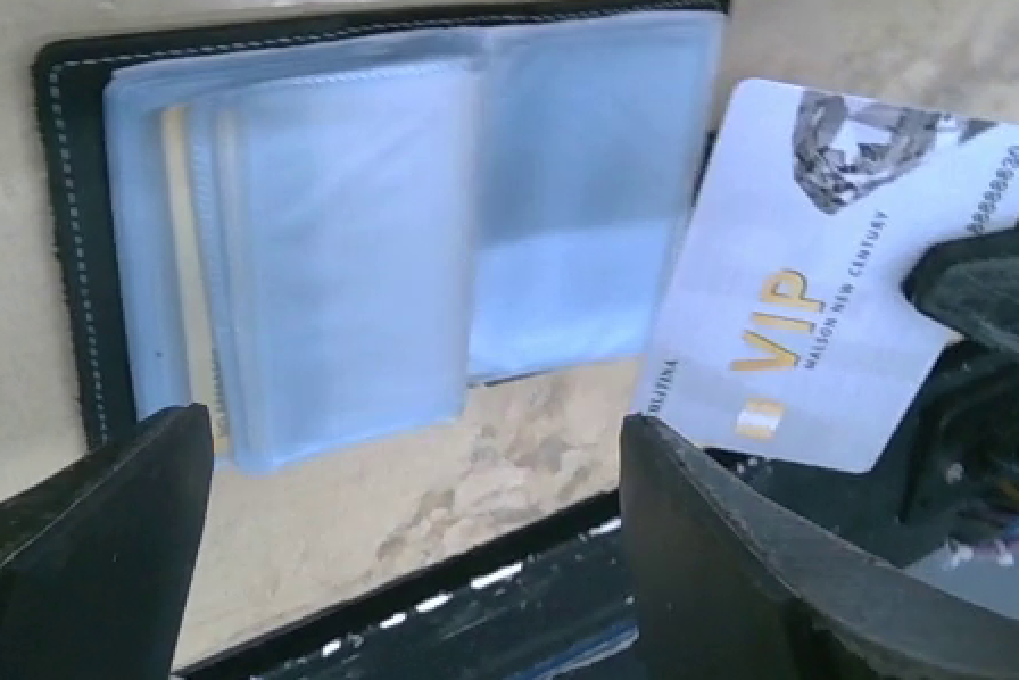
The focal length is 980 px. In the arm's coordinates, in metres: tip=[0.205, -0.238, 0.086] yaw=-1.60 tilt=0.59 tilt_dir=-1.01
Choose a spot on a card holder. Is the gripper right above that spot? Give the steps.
Card holder: at (371, 194)
Going straight down, the gripper lands at: (269, 251)
Gap right in the image ≈ 0.022 m
Gap up in the image ≈ 0.008 m
Image right, in the arm's axes = (cos(yaw), sin(yaw)) = (cos(-1.60), sin(-1.60)) = (-0.029, -1.000)
Image up, in the arm's axes = (-sin(yaw), cos(yaw)) = (1.000, -0.029)
Move = gap right × image right + gap up × image up = 0.022 × (-0.029, -1.000) + 0.008 × (1.000, -0.029) = (0.007, -0.022) m
Goal = tip + move = (0.205, -0.238) + (0.007, -0.022) = (0.212, -0.260) m
Length of the move = √(0.007² + (-0.022)²) = 0.023 m
Lined up (within 0.02 m)? 0.023 ≥ 0.02, so no
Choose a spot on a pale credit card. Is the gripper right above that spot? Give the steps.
Pale credit card: at (854, 180)
Going straight down, the gripper lands at: (269, 251)
Gap right in the image ≈ 0.080 m
Gap up in the image ≈ 0.027 m
Image right, in the arm's axes = (cos(yaw), sin(yaw)) = (cos(-1.60), sin(-1.60)) = (-0.029, -1.000)
Image up, in the arm's axes = (-sin(yaw), cos(yaw)) = (1.000, -0.029)
Move = gap right × image right + gap up × image up = 0.080 × (-0.029, -1.000) + 0.027 × (1.000, -0.029) = (0.025, -0.081) m
Goal = tip + move = (0.205, -0.238) + (0.025, -0.081) = (0.230, -0.319) m
Length of the move = √(0.025² + (-0.081)²) = 0.085 m
Lined up (within 0.02 m)? 0.085 ≥ 0.02, so no
